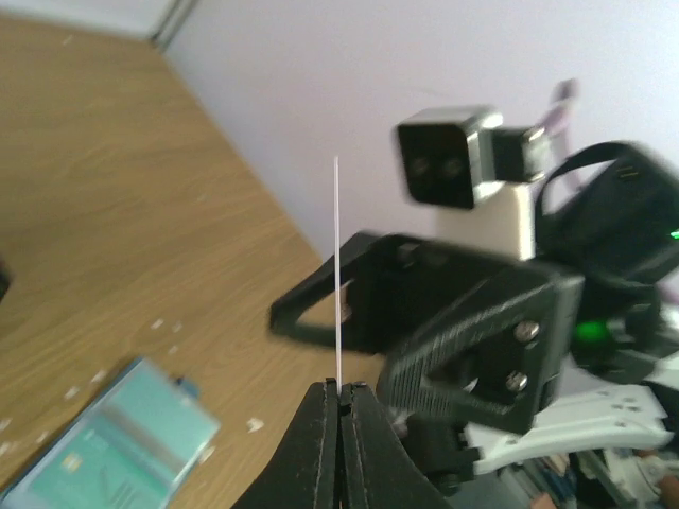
Q1. Between the surface at (x=640, y=346) and the surface at (x=291, y=237), which is at greater depth? Reply in plain English.
A1. Measured from the camera, the farther of the surface at (x=640, y=346) and the surface at (x=291, y=237) is the surface at (x=291, y=237).

Q2. So how far away from us is the surface at (x=631, y=266) in this picture in millimeters? Reply in plain English.
A2. The z-distance from the camera to the surface at (x=631, y=266) is 212 mm.

Q3. Tell me if the surface at (x=676, y=207) is farther away than the surface at (x=470, y=467).
A3. no

Q4. Is it the case that the surface at (x=315, y=464) lies farther from the camera than the surface at (x=549, y=395)?
A4. no

Q5. If you measured straight from the surface at (x=631, y=266) to the surface at (x=291, y=237) with a ruler, what would you get in millimeters? Reply in plain English.
A5. Going straight from the surface at (x=631, y=266) to the surface at (x=291, y=237) covers 545 mm.

